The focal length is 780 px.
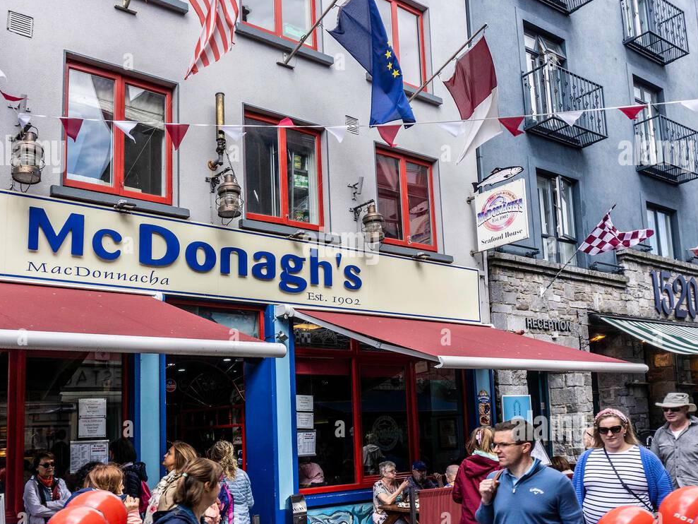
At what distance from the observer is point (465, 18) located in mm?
13493

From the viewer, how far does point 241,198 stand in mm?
9772

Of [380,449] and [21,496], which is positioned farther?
[380,449]

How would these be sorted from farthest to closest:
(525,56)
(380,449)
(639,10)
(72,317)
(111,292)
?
(639,10) → (525,56) → (380,449) → (111,292) → (72,317)

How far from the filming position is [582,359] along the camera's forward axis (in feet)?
34.4

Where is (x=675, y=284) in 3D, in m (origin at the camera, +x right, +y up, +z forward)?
(6.91, -0.49, 16.57)

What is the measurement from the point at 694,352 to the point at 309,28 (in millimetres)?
8326

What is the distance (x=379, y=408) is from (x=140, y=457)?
12.4 ft

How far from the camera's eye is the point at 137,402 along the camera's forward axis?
8437 mm

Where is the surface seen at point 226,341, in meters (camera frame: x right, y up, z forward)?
(-1.14, -0.74, 7.21)

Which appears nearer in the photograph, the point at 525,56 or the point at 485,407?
the point at 485,407

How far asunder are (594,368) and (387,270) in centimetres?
310

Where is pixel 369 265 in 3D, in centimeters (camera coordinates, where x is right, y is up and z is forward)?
(29, -5, 1100)

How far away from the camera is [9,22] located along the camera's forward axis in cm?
828

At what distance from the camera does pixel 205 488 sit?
3.94 m

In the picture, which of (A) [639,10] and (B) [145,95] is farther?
(A) [639,10]

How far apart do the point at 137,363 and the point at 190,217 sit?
6.12 ft

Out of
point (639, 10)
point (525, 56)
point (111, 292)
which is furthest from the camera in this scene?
point (639, 10)

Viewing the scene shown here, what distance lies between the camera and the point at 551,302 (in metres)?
13.4

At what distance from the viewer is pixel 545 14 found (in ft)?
50.1

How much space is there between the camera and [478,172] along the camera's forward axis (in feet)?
42.3

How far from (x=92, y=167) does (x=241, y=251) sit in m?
1.99

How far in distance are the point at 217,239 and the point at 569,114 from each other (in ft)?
15.6
